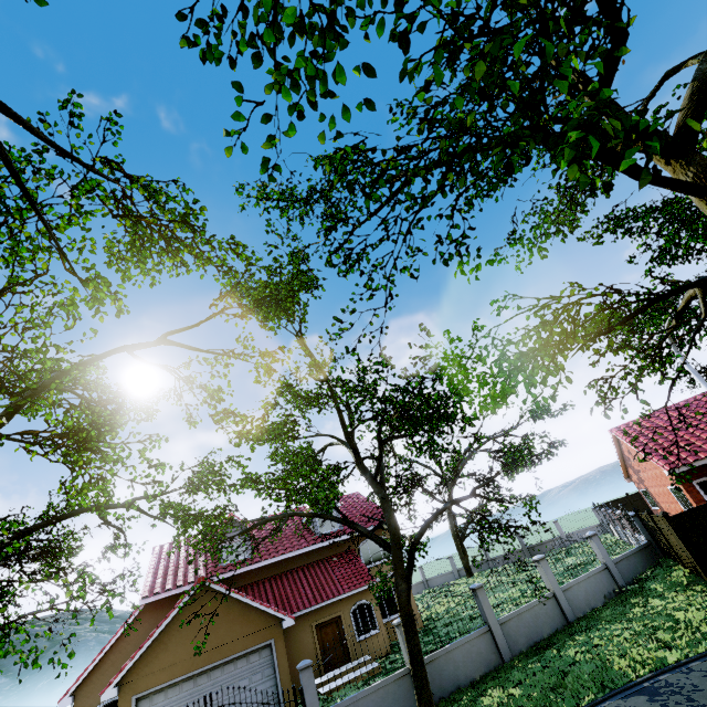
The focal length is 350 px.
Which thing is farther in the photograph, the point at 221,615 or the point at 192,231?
the point at 221,615

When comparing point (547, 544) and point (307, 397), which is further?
point (547, 544)

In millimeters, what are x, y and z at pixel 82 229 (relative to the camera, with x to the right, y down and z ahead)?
(-5517, -2528, 7191)

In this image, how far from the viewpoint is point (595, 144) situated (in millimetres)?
2273

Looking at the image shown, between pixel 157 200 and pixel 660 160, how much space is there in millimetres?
9547

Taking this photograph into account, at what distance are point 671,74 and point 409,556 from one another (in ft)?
45.6

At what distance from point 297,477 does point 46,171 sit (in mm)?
9564

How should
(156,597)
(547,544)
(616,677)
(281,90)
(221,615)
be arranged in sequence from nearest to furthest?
(281,90) → (616,677) → (221,615) → (156,597) → (547,544)

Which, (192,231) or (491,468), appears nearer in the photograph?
(192,231)

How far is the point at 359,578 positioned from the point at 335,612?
2.19 meters

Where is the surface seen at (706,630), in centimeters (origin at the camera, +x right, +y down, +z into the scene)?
(1042, 817, 1044)

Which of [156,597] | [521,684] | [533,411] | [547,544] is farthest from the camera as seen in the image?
[533,411]

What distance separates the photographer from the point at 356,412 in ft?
39.1

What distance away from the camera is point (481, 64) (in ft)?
6.86

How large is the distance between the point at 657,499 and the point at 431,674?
2087cm

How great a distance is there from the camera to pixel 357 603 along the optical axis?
65.5 ft

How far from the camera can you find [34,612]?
2333 centimetres

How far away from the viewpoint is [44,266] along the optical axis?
736 centimetres

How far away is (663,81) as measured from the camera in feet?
21.3

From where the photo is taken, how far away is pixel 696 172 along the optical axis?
181 inches

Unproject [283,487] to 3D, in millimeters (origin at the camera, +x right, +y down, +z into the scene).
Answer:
(-2391, 4574, 12047)

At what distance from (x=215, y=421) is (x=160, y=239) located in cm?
608

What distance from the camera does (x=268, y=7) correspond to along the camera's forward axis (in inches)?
88.7
